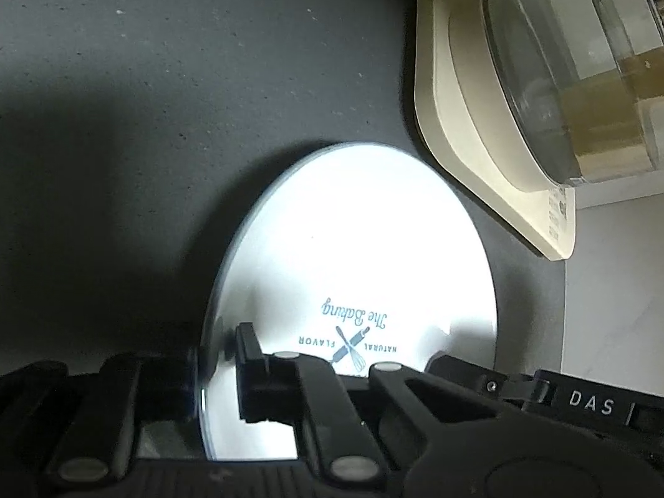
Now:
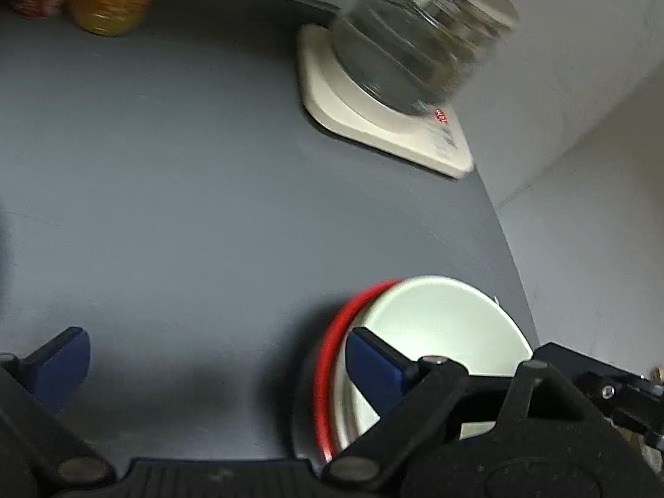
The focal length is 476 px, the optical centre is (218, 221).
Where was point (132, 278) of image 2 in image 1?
hidden
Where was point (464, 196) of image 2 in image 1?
[545, 275]
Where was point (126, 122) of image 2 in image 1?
[70, 68]
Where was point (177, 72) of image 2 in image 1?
out of view
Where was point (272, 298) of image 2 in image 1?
hidden
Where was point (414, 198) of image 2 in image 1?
[499, 285]
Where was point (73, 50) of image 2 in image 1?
out of view
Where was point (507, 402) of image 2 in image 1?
on the gripper
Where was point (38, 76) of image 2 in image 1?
out of view
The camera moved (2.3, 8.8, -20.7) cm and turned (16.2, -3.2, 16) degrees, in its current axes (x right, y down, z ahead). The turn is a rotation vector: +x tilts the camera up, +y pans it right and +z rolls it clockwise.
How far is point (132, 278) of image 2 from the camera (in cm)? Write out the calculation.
Match in image 1: hidden, so can't triangulate
Depth ≈ 31.7 cm
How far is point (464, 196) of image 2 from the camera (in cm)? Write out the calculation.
Match in image 1: (545, 275)
Lens distortion: too large to triangulate
Depth ≈ 51.1 cm
